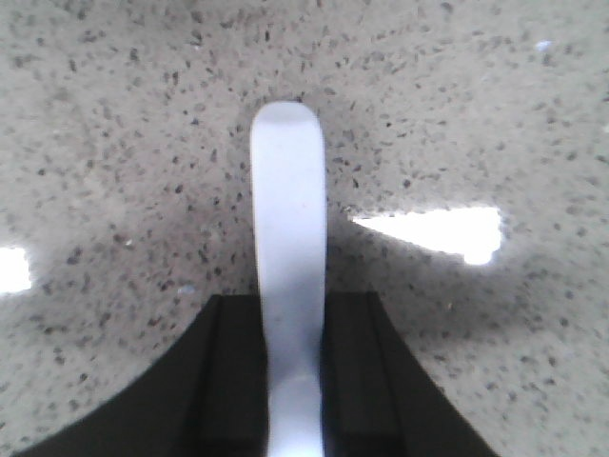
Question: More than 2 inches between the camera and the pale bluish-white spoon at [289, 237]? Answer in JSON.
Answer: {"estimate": true}

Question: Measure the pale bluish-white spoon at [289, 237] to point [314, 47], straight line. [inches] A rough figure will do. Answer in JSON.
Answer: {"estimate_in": 2}

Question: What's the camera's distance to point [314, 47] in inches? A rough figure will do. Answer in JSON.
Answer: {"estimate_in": 5}

